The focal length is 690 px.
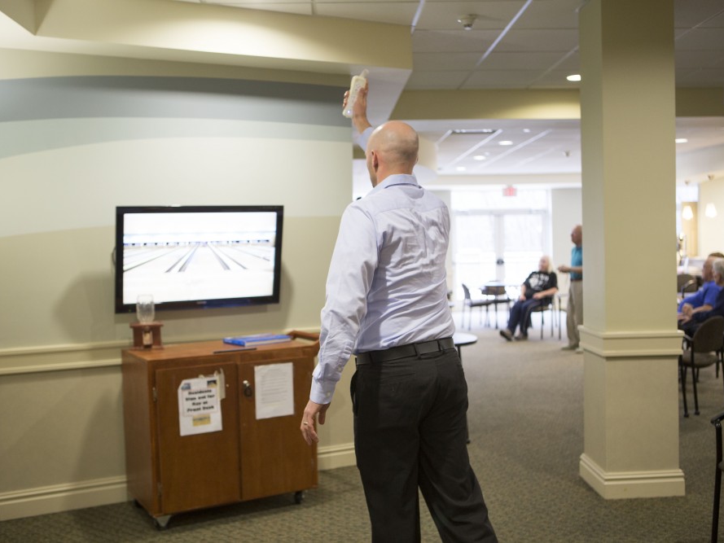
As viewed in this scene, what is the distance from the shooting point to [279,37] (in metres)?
4.31

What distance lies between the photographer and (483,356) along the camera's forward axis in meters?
9.33

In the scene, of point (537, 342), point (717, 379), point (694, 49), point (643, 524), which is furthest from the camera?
point (537, 342)

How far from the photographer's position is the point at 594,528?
3615mm

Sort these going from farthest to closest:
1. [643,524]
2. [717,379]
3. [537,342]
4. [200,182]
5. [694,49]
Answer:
[537,342] > [717,379] > [694,49] > [200,182] > [643,524]

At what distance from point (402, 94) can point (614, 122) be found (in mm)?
3420

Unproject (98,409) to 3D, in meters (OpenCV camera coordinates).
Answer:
(-1.60, 0.84, 4.16)

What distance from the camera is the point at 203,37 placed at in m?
4.09

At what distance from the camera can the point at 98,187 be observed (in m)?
4.11

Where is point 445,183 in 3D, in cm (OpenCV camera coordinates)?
(178, -189, 1484)

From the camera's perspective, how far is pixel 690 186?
44.2 ft

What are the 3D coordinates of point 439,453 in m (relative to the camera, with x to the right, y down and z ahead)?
(0.27, 0.65, 2.45)

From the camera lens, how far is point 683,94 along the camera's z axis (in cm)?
725

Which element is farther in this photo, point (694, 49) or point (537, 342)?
point (537, 342)

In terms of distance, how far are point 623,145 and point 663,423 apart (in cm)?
164

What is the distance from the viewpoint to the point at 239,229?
4.30 m

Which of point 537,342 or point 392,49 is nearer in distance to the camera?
point 392,49

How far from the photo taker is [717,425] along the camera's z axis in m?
2.99

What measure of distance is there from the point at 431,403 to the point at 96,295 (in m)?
2.55

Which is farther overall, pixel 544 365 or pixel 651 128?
pixel 544 365

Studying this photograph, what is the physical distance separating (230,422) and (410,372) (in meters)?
1.85

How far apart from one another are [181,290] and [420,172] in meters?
7.05

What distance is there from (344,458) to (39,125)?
288 centimetres
